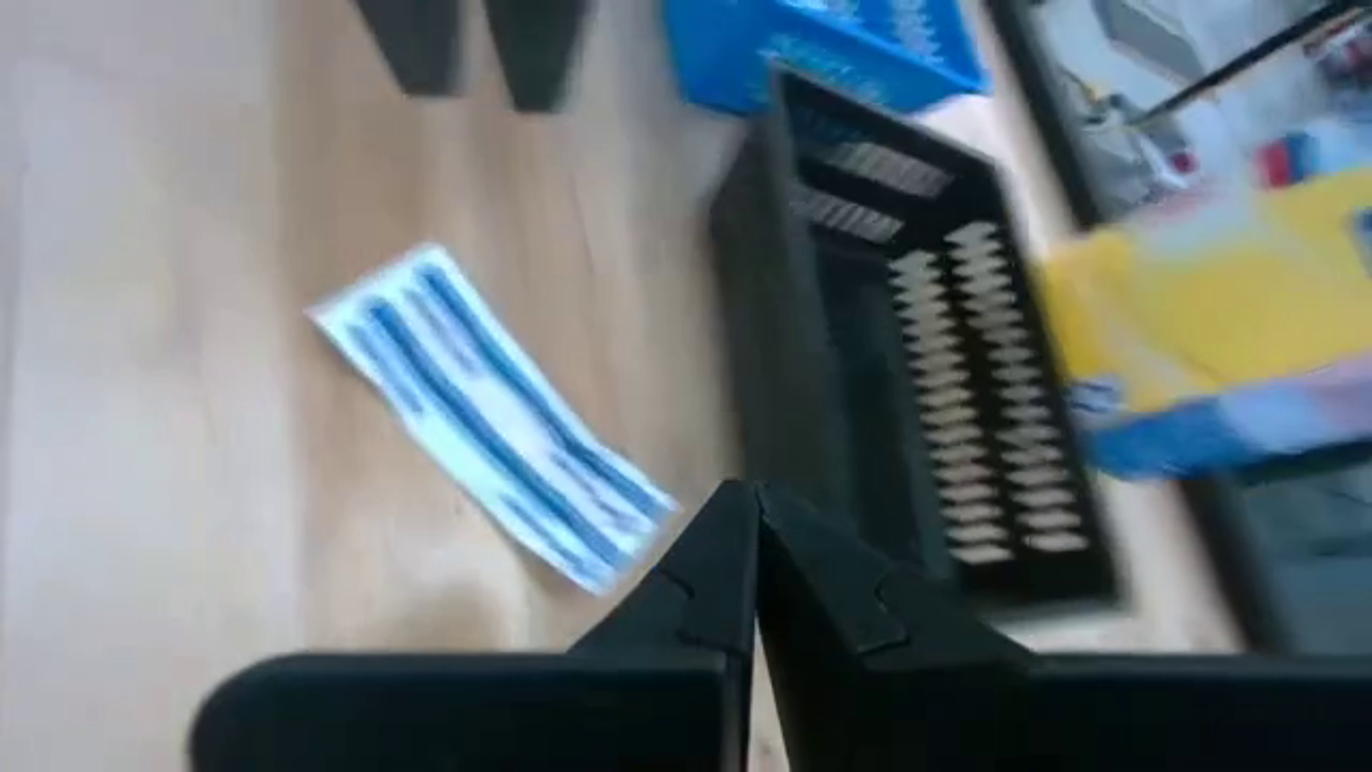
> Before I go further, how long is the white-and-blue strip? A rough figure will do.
4 inches
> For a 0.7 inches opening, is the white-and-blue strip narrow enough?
no
